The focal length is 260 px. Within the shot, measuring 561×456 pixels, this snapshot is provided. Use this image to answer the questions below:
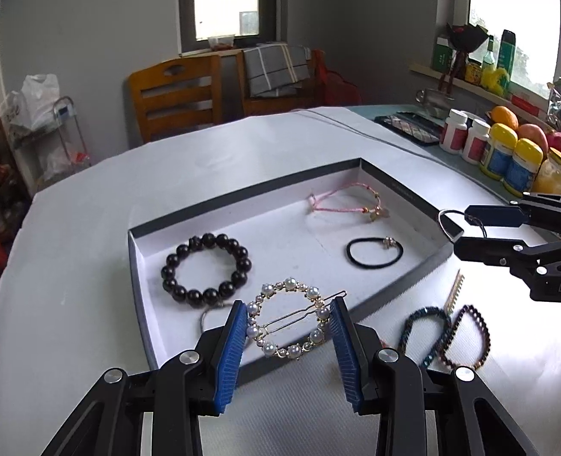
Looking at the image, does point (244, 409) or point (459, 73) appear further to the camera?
point (459, 73)

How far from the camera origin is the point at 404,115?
0.625 m

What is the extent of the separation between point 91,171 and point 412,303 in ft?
1.941

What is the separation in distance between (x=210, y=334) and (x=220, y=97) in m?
1.180

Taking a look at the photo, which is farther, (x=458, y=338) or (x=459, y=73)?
(x=459, y=73)

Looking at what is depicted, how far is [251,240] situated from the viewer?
27.2 centimetres

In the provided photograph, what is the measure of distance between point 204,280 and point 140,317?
79 mm

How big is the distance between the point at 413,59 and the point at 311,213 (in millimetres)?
1058

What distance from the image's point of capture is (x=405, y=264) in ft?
0.797

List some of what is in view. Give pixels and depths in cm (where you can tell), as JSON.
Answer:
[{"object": "grey tray", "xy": [242, 192], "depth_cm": 27.7}, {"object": "pearl hair clip", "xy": [287, 323], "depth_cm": 20.0}, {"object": "blue bead bracelet", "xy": [425, 334]}]

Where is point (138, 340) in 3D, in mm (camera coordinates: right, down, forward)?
(-123, 94, 187)

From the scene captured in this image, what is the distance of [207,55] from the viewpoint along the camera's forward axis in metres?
0.949

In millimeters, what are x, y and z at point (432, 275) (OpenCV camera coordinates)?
(155, 47, 234)

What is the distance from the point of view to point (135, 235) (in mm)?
236

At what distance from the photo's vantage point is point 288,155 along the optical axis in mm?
428

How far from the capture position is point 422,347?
177mm

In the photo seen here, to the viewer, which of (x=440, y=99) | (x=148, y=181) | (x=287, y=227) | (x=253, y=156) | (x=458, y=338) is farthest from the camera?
(x=440, y=99)

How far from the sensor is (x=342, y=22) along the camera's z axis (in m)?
1.097
